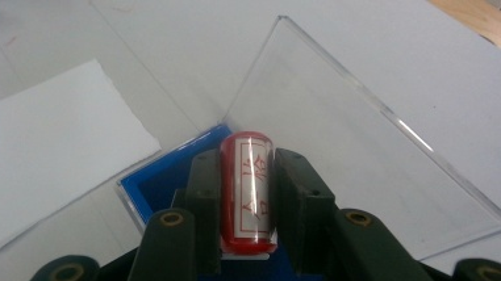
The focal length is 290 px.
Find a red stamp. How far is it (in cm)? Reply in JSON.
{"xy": [246, 191], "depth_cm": 9.1}
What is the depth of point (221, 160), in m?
0.102
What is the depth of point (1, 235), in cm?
17.9
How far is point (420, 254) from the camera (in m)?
0.192
